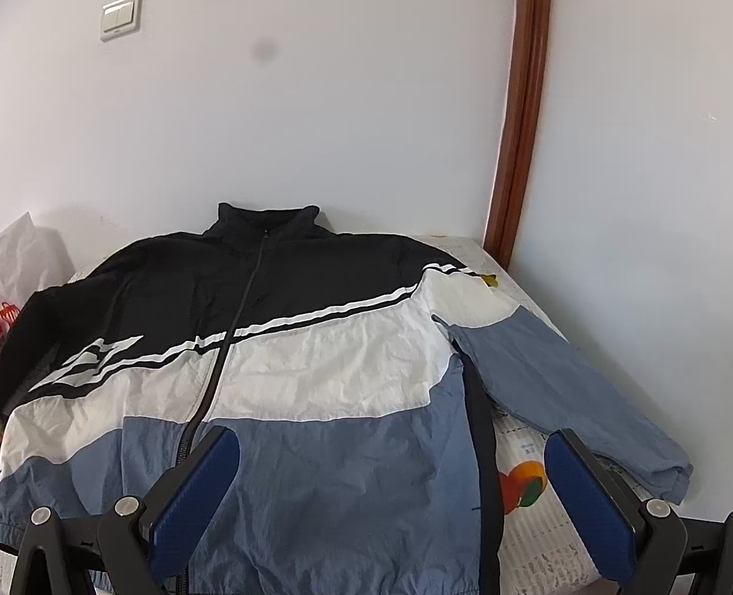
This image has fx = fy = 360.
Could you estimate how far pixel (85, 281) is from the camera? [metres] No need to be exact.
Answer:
approximately 0.46 m
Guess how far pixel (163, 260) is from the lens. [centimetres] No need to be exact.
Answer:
approximately 58 cm
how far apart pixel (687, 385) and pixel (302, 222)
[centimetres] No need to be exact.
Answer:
approximately 70 cm
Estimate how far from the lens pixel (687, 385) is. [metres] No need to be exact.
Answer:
approximately 0.33 m
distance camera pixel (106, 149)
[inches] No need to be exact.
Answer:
approximately 22 in
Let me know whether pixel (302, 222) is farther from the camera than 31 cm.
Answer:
yes
